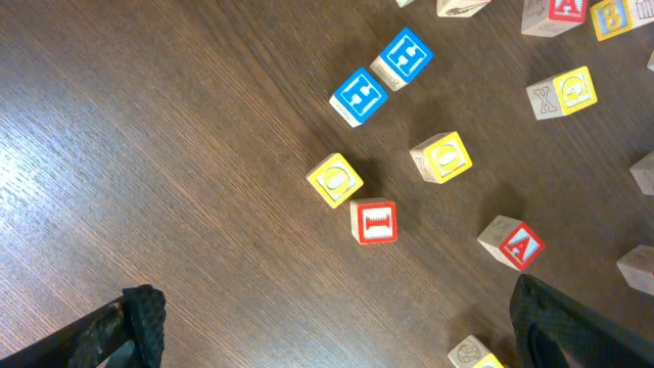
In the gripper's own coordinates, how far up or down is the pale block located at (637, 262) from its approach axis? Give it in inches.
down 4.7
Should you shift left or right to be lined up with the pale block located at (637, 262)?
right
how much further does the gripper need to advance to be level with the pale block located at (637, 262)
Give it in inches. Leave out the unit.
6.5
